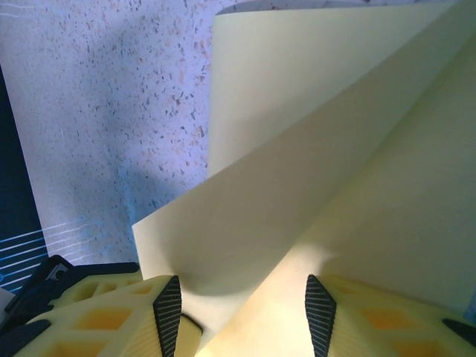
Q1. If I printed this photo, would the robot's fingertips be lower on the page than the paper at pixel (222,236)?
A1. Yes

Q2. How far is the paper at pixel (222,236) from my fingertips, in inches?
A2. Approximately 0.8 in

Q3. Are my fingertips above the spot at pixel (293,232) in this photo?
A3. No

